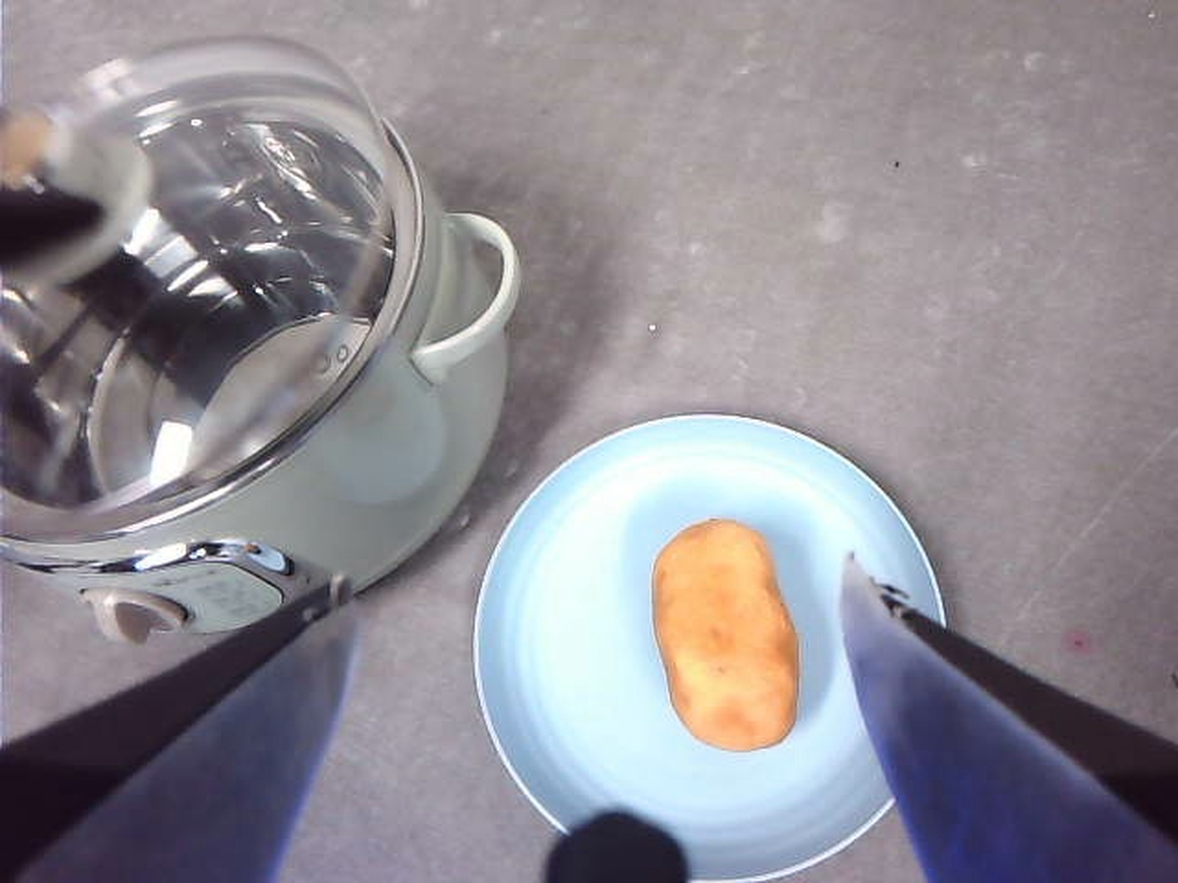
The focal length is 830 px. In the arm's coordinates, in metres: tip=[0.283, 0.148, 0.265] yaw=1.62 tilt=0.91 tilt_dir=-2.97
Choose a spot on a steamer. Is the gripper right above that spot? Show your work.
Steamer: pixel (444, 407)
Spot straight below the gripper: (690, 799)
Offset right in the image: about -0.094 m
Offset up in the image: about 0.147 m
Image right, in the arm's axes = (cos(yaw), sin(yaw)) = (cos(1.62), sin(1.62)) = (-0.049, 0.999)
Image up, in the arm's axes = (-sin(yaw), cos(yaw)) = (-0.999, -0.049)
Move = offset right * image right + offset up * image up = -0.094 * (-0.049, 0.999) + 0.147 * (-0.999, -0.049) = (-0.142, -0.101) m
New position = tip + move = (0.283, 0.148) + (-0.142, -0.101) = (0.141, 0.047) m
Distance to move = sqrt((-0.142)^2 + (-0.101)^2) = 0.174 m
Lined up (within 0.02 m)? 0.174 >= 0.02, so no
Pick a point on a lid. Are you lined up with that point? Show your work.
Lid: pixel (205, 258)
Spot straight below the gripper: (690, 799)
Offset right in the image: about -0.239 m
Offset up in the image: about 0.258 m
Image right, in the arm's axes = (cos(yaw), sin(yaw)) = (cos(1.62), sin(1.62)) = (-0.049, 0.999)
Image up, in the arm's axes = (-sin(yaw), cos(yaw)) = (-0.999, -0.049)
Move = offset right * image right + offset up * image up = -0.239 * (-0.049, 0.999) + 0.258 * (-0.999, -0.049) = (-0.246, -0.251) m
New position = tip + move = (0.283, 0.148) + (-0.246, -0.251) = (0.037, -0.103) m
Distance to move = sqrt((-0.246)^2 + (-0.251)^2) = 0.351 m
Lined up (within 0.02 m)? 0.351 >= 0.02, so no
